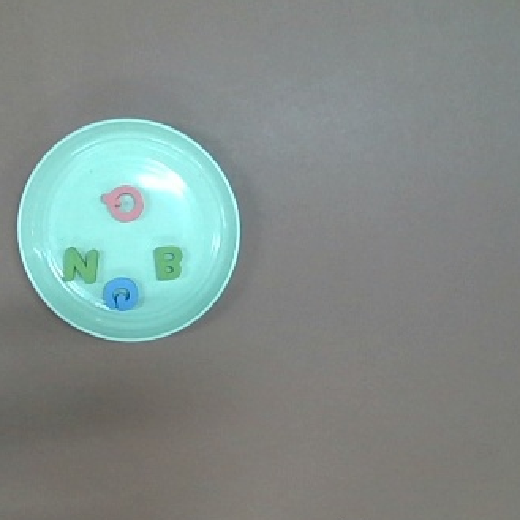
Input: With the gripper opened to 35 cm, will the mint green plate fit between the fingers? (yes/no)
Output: yes
